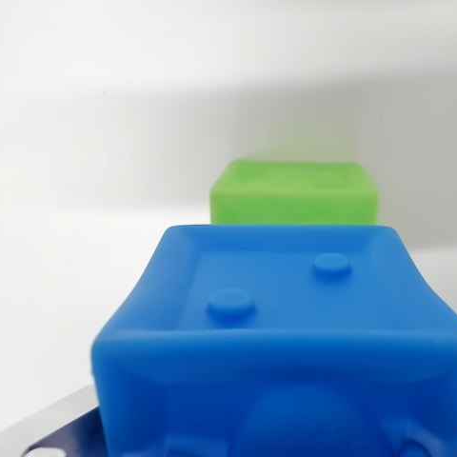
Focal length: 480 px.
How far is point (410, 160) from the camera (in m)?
0.200
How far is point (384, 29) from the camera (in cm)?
18.6
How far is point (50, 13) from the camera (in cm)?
18.7
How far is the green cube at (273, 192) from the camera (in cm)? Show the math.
Physical span ≈ 5.3 cm
Edges: (210, 192), (377, 193)
Apparent span = √((377 - 210)² + (193 - 192)²) = 167 px
Depth = focal length × physical span / apparent span = 480 × 5.3 / 167 = 15.2 cm
